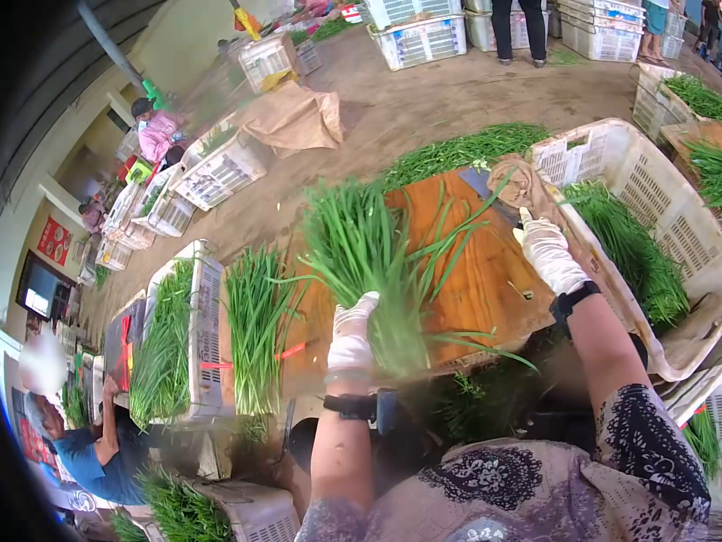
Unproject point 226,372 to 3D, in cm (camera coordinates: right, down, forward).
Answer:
(-35.4, 25.4, 61.8)

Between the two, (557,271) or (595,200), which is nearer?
(557,271)

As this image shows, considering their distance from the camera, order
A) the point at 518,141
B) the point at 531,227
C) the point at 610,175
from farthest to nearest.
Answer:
the point at 518,141, the point at 610,175, the point at 531,227

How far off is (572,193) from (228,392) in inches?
45.91

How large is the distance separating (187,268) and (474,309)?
1044 mm

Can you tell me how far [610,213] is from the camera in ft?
2.08

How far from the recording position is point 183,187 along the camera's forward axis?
1.47 meters

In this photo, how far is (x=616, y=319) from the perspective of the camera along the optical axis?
0.25 metres

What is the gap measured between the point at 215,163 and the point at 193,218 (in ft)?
1.97

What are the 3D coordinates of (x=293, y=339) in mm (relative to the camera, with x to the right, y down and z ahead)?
(-147, 144, 569)

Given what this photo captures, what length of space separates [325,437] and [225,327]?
1.535ft

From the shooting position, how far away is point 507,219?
0.49 m

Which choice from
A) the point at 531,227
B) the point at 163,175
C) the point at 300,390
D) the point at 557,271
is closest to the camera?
the point at 557,271

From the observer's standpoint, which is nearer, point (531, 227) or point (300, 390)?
point (531, 227)

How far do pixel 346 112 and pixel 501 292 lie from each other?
60.80 inches

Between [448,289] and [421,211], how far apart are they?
187 millimetres

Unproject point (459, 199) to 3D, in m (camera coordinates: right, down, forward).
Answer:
(0.207, -0.153, 0.552)

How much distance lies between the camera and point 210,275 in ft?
3.13

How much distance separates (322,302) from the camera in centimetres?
58.0

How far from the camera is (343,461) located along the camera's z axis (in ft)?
0.99

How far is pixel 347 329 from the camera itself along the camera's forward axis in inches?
15.79

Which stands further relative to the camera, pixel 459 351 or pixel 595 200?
pixel 595 200

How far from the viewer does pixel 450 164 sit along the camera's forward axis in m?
0.94
